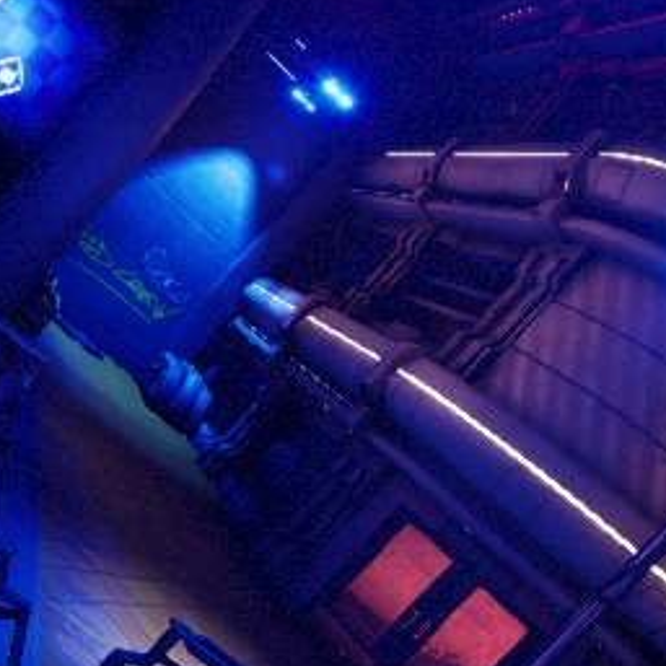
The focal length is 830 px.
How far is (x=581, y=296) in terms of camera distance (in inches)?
565

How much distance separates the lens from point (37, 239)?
14.6 meters

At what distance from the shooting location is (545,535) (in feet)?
40.0

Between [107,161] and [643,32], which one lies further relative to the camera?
[643,32]

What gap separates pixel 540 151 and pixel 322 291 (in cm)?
703

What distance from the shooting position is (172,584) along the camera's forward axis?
33.6 ft

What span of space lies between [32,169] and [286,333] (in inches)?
268

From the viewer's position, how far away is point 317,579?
14022 mm

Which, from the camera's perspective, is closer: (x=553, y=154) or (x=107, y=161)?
(x=107, y=161)

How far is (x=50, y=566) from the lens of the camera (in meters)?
7.63

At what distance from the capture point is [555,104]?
19.6m

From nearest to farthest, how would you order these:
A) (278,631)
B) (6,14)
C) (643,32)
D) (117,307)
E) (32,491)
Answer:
(32,491)
(278,631)
(6,14)
(643,32)
(117,307)

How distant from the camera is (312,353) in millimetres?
17503

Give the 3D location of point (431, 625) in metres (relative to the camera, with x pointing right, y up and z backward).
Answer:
(1.38, -4.56, -13.51)

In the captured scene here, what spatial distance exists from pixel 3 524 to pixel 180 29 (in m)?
11.3

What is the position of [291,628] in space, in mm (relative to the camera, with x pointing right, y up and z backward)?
(-756, -4682, -13250)

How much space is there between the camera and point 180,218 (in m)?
22.7

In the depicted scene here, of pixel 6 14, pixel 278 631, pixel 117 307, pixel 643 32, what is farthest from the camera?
pixel 117 307

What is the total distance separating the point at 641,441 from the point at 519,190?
532cm

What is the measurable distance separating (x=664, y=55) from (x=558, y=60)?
306cm

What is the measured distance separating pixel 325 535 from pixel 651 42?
11.5 m

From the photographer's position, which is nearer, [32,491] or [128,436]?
[32,491]

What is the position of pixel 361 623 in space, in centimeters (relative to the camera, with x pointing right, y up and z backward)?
(33, -469, -1378)
